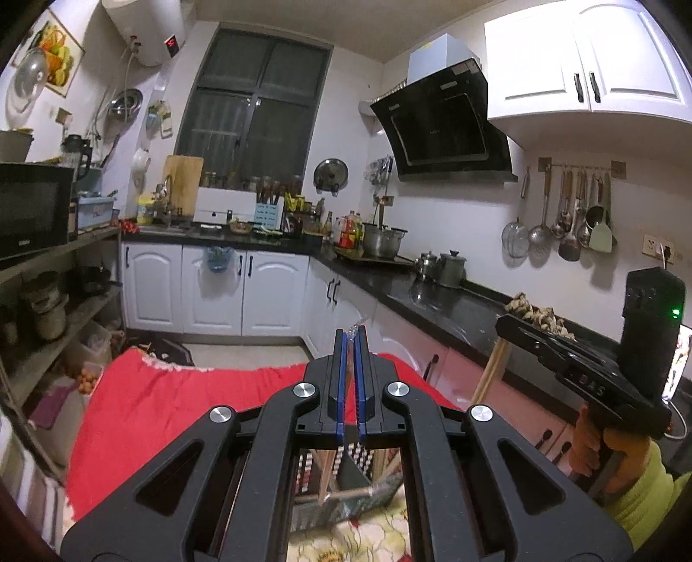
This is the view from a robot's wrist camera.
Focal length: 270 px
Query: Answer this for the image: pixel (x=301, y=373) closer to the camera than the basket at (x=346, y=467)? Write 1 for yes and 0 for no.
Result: 0
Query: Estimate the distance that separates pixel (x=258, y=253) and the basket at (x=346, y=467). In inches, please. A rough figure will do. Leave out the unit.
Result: 57
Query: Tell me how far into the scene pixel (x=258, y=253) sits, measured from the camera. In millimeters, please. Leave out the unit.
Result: 1573
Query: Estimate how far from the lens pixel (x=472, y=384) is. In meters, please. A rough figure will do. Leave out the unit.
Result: 0.57
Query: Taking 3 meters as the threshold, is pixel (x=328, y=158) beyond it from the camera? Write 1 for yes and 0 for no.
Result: 0
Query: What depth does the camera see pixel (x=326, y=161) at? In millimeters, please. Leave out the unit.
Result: 2079
